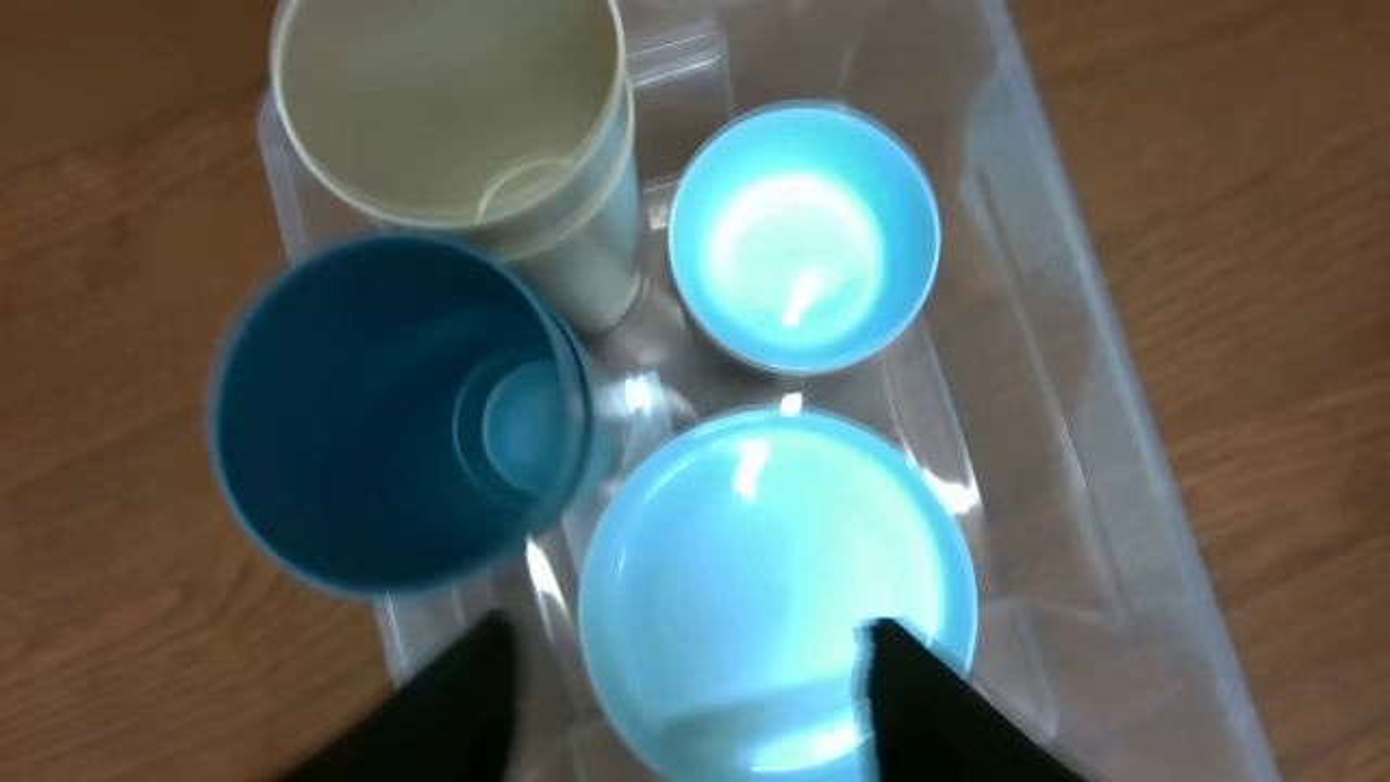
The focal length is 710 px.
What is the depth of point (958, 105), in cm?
34.7
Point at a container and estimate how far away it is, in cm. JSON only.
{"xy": [1002, 394], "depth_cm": 37.7}
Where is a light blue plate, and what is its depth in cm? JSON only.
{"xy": [778, 535], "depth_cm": 35.1}
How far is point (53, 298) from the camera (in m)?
0.40
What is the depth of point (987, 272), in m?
0.38
